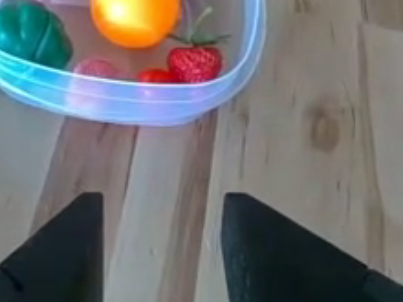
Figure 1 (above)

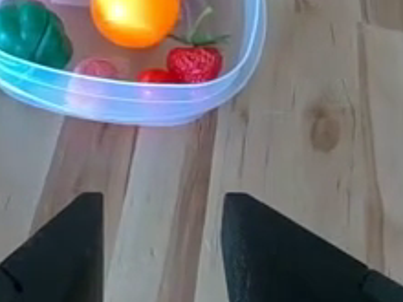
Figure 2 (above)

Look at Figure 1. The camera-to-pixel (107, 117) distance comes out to 312 millimetres.
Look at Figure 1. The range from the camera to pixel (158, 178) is 319 millimetres.
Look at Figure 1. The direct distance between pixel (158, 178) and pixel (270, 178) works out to 62 millimetres.
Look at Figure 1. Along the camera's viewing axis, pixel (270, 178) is 335 millimetres out.
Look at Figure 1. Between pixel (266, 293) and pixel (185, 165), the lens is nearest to pixel (266, 293).
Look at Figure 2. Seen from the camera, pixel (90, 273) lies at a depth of 81 millimetres.
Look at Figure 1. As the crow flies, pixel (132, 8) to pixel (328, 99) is 133 millimetres.
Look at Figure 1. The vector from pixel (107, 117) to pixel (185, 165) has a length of 51 millimetres.
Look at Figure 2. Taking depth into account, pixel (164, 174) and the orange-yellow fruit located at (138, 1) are 97 millimetres apart.
